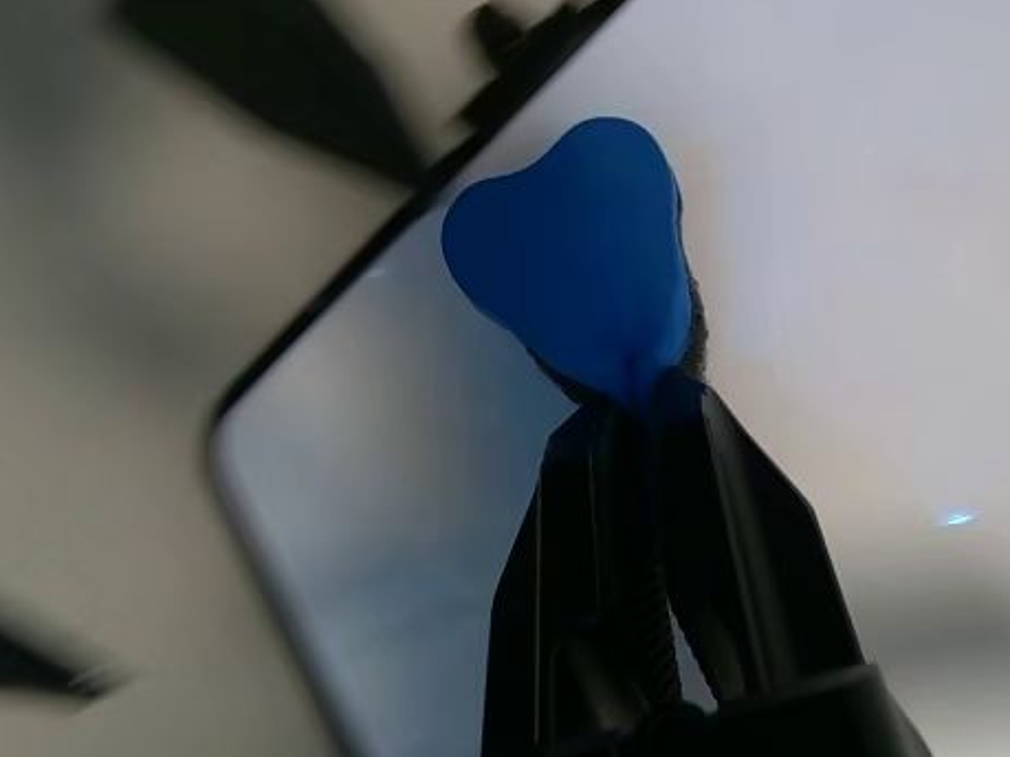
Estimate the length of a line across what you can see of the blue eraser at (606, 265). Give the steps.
Real size ≈ 3.1 cm
Edge pixels: (502, 325), (680, 224)
Size in pixels = √((680 - 502)² + (325 - 224)²) = 205 px
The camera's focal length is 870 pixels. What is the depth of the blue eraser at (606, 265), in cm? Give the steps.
Distance from the camera = focal length · real size / size in pixels = 870 · 3.1 / 205 = 13.2 cm
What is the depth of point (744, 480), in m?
0.099
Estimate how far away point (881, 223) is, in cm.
16.8
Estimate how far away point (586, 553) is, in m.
0.096
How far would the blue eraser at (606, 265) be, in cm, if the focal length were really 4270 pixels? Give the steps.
Distance from the camera = focal length · real size / size in pixels = 4270 · 3.1 / 205 = 64.6 cm
